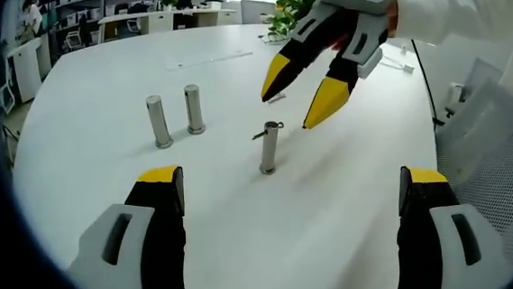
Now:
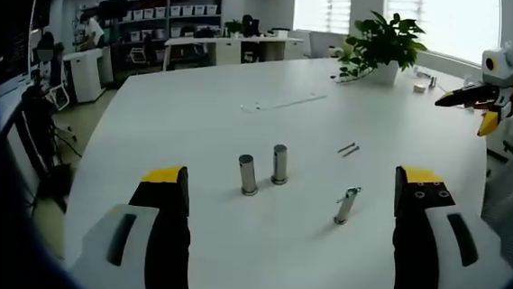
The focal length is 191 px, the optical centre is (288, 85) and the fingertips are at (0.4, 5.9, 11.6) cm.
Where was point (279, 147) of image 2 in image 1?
[190, 87]
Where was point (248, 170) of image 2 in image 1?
[159, 118]
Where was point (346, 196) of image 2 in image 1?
[265, 132]
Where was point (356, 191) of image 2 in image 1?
[277, 126]
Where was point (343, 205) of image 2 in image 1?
[266, 147]
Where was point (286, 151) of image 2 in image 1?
[198, 91]
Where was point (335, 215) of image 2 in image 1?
[260, 164]
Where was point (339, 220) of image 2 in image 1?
[266, 170]
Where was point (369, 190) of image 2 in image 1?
[298, 136]
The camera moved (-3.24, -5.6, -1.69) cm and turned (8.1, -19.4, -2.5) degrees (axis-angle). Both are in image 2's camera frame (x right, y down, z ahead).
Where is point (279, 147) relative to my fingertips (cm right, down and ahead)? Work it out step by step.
In image 1: (190, 87)
Lens distortion: too large to triangulate
Depth by eye ≈ 26.4 cm
Right of the camera ≈ -1.2 cm
Down from the camera ≈ 8.8 cm
From the fingertips = (right, down, depth) - fingertips = (-1.2, 8.8, 26.4) - (0.4, 5.9, 11.6) = (-1.6, 2.9, 14.8) cm
Between the fingers? no
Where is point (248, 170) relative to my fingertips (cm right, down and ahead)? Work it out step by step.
In image 1: (159, 118)
Lens distortion: too large to triangulate
Depth by eye ≈ 23.2 cm
Right of the camera ≈ -5.2 cm
Down from the camera ≈ 11.2 cm
From the fingertips = (right, down, depth) - fingertips = (-5.2, 11.2, 23.2) - (0.4, 5.9, 11.6) = (-5.6, 5.3, 11.6) cm
Between the fingers? no
